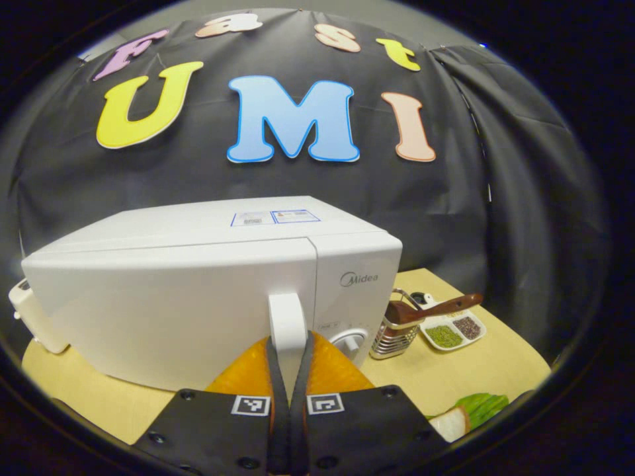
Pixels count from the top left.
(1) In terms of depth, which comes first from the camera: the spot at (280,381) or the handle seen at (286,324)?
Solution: spot at (280,381)
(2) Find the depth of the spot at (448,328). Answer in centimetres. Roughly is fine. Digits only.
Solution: 33
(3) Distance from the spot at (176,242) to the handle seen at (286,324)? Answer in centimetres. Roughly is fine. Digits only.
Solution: 10
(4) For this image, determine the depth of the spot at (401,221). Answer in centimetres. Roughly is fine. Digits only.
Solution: 58
